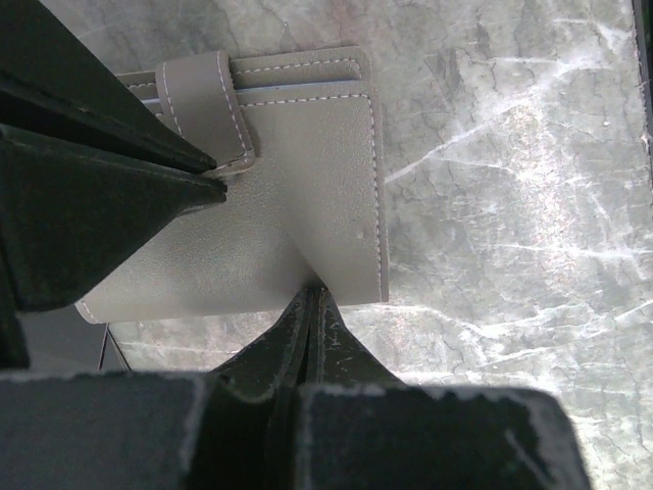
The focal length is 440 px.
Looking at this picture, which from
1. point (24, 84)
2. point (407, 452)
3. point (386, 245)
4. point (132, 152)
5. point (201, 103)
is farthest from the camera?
point (386, 245)

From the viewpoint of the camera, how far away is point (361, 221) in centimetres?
14.0

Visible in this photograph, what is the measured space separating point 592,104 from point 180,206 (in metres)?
0.12

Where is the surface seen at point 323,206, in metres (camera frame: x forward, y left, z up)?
(0.138, 0.001, 0.012)

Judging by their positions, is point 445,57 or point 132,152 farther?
point 445,57

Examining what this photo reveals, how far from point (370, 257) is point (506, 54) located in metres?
0.07

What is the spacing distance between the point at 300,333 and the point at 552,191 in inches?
3.88

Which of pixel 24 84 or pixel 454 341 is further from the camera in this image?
pixel 454 341

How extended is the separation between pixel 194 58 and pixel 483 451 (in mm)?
126

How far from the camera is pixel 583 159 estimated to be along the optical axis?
0.14 meters

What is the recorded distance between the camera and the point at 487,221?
14.9 centimetres

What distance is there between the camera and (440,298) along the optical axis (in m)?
0.16

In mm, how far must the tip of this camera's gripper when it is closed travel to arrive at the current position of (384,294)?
25

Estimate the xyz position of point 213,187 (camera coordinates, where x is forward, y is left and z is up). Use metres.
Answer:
(0.118, 0.030, 0.015)

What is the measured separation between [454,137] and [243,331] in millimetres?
103

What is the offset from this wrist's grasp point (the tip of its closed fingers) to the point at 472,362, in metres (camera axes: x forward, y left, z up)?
(0.019, -0.060, -0.027)

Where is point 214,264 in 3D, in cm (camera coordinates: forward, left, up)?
(14.5, 3.7, -0.7)

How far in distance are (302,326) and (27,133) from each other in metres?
0.07

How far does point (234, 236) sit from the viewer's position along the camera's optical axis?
141 millimetres

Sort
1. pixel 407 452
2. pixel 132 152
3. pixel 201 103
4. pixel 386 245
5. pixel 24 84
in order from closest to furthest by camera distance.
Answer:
pixel 407 452 → pixel 24 84 → pixel 132 152 → pixel 201 103 → pixel 386 245

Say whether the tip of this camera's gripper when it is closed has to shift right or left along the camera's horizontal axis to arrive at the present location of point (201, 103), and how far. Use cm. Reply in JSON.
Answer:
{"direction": "left", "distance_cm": 3.1}

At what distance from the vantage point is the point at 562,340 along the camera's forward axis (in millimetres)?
162

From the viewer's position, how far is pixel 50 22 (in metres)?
0.07

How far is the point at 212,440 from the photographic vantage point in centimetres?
3.6

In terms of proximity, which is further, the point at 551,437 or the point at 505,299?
the point at 505,299

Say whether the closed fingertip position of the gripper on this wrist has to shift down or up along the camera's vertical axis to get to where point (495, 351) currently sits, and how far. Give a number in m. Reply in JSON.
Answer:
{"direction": "down", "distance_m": 0.022}

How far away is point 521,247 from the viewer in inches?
5.94
